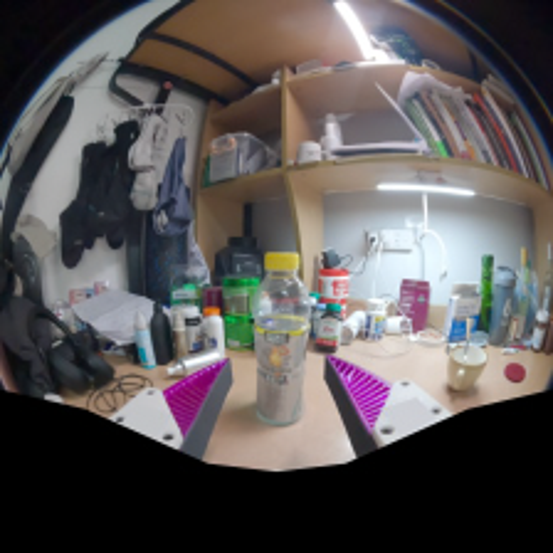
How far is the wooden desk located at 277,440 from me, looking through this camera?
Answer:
0.215 m
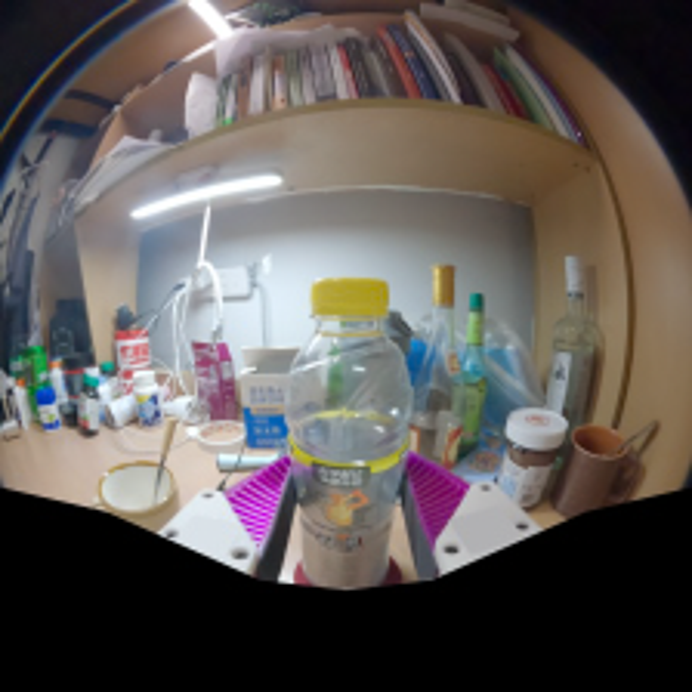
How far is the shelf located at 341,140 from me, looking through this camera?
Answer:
0.289 m
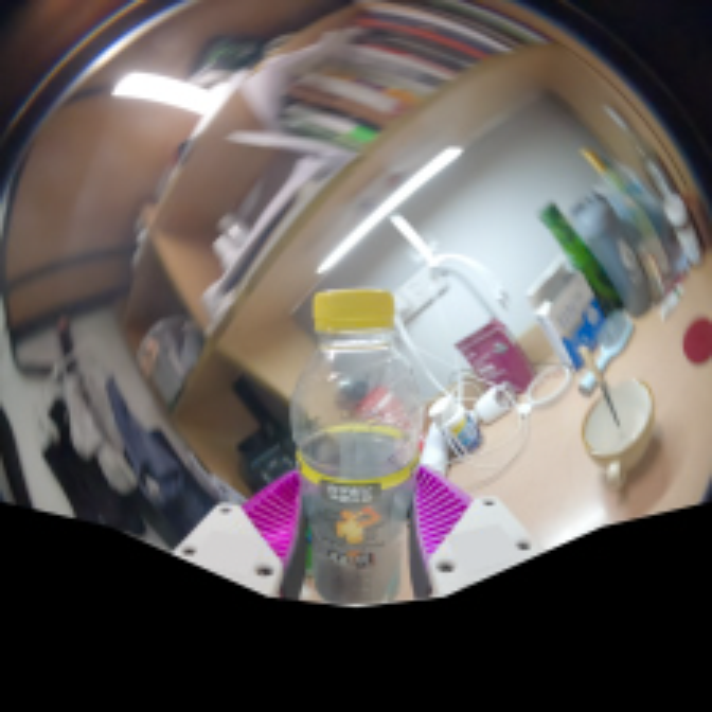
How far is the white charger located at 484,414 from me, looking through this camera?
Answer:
0.491 m
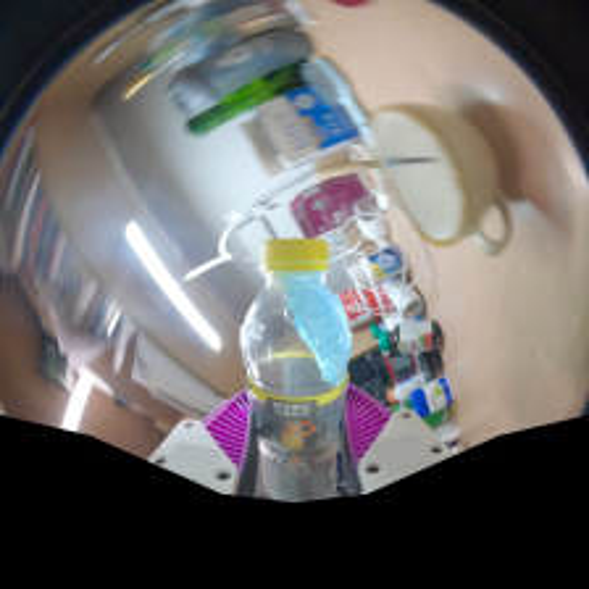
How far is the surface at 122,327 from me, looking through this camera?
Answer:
0.391 m
